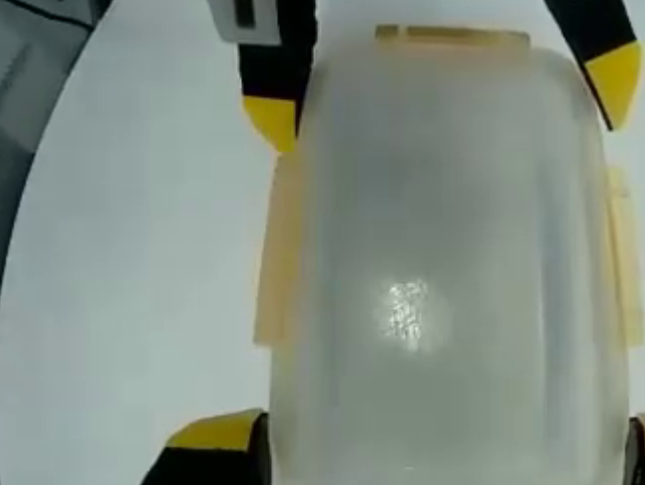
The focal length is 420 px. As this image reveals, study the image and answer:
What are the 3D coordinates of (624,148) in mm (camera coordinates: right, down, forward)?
(167, -53, 188)

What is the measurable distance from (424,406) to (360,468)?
0.026 m

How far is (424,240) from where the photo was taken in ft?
0.392

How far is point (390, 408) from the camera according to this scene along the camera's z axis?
109 mm

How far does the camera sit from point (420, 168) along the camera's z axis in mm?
126

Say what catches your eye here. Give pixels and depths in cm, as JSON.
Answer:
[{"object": "container", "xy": [438, 284], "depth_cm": 11.5}]

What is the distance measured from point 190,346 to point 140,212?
85 mm

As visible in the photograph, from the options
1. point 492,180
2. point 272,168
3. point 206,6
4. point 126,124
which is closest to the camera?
point 492,180

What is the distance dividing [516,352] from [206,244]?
16.6cm

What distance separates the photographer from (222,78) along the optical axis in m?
0.256

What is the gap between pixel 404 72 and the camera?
5.37 inches

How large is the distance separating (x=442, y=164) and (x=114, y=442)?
224 mm

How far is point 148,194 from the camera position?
240 millimetres

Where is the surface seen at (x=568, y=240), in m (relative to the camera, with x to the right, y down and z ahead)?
(0.072, 0.000, 0.110)

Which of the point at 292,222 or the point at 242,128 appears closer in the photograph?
the point at 292,222

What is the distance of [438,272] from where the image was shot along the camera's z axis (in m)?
0.116

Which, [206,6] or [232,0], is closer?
[232,0]

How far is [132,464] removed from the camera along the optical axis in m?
0.195
